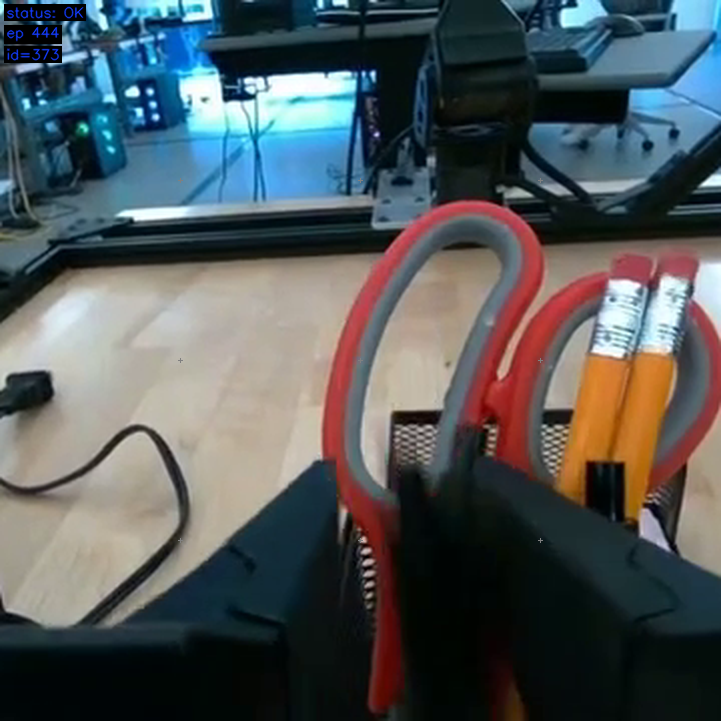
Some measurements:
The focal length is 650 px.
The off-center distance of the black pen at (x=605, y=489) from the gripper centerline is 3.1 centimetres to the right.
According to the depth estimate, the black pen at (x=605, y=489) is 10.0 centimetres from the camera.
